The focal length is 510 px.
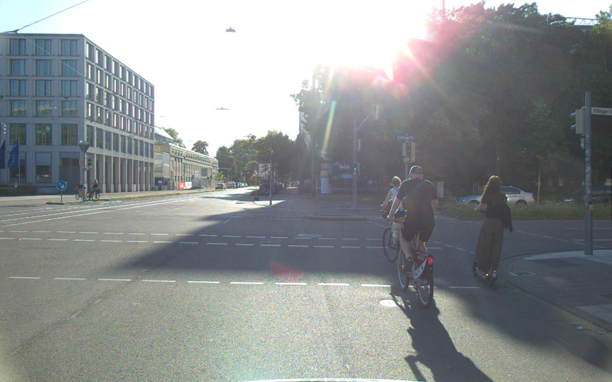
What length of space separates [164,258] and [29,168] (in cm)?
7802

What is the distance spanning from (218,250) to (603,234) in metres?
11.9

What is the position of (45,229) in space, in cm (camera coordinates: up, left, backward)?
(-123, 810, -1569)

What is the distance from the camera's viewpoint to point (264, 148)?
241 feet

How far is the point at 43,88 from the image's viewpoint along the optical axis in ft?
255

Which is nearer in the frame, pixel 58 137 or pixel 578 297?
pixel 578 297

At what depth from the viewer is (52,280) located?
8.00 metres

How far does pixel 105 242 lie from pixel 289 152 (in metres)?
61.2

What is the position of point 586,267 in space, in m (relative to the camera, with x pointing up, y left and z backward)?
(-1.40, -5.07, -9.46)

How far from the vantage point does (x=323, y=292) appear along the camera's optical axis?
7.65 m

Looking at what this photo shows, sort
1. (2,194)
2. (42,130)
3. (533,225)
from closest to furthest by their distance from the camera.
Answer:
1. (533,225)
2. (2,194)
3. (42,130)

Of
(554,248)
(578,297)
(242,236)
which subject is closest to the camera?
(578,297)

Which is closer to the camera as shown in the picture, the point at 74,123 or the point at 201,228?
the point at 201,228

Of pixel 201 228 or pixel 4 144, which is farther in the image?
pixel 4 144

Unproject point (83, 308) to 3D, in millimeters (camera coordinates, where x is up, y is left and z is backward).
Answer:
(-1400, 2764, -6263)

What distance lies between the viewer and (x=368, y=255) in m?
11.5

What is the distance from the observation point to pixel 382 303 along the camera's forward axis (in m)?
6.95

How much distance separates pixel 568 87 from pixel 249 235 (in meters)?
33.2

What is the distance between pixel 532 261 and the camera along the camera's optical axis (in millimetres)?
10548

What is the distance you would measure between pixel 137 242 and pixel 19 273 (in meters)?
4.39

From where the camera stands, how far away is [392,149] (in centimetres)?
4029

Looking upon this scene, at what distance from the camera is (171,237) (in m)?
14.2

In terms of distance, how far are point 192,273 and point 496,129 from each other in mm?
36305
